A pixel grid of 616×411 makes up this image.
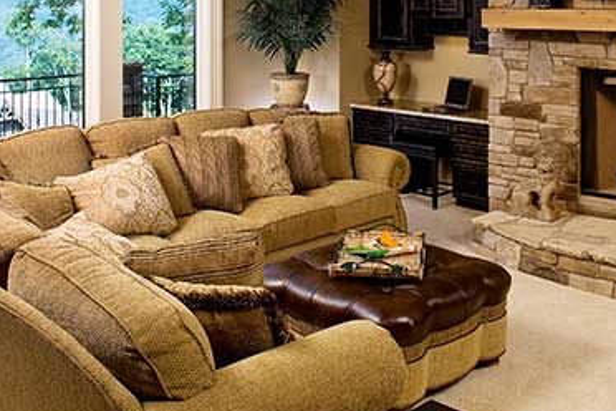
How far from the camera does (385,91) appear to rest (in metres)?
7.67

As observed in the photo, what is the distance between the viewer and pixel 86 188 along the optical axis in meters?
4.37

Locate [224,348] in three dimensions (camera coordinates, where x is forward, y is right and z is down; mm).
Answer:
(2490, -227, 389)

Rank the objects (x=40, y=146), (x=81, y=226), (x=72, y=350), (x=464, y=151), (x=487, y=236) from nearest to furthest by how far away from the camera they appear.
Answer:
(x=72, y=350) < (x=81, y=226) < (x=40, y=146) < (x=487, y=236) < (x=464, y=151)

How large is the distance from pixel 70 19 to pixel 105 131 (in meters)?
1.92

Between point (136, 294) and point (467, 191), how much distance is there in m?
4.91

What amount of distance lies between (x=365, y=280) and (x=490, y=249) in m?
2.17

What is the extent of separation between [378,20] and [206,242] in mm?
5360

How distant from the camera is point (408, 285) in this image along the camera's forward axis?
371 centimetres

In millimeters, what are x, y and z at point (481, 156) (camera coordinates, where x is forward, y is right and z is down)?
(6744, 1328, -376)

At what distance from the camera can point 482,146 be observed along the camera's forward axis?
672 centimetres

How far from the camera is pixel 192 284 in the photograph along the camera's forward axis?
8.44ft

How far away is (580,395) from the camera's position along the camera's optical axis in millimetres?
3695

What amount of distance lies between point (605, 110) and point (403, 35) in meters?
2.17

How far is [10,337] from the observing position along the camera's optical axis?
2426 millimetres

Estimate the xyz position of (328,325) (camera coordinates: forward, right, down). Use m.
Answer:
(3.62, 0.09, 0.48)

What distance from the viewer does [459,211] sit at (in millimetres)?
6942

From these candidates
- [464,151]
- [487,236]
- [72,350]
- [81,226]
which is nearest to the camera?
[72,350]

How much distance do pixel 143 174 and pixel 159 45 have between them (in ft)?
9.30

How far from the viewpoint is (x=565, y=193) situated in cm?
592

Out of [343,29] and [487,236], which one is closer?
[487,236]

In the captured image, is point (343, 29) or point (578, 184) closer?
point (578, 184)

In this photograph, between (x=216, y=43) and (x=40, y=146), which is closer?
(x=40, y=146)
